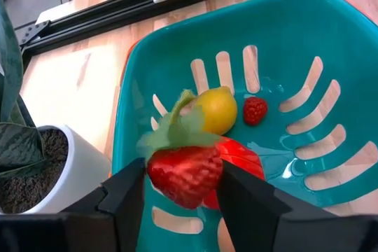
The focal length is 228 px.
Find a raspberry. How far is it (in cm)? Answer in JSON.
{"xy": [255, 110], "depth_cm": 21.9}
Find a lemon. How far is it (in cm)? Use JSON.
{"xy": [215, 110], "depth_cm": 20.8}
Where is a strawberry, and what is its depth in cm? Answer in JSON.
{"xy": [185, 172], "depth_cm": 9.0}
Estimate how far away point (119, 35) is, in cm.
39.7
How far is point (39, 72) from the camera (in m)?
0.419
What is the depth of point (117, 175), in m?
0.084
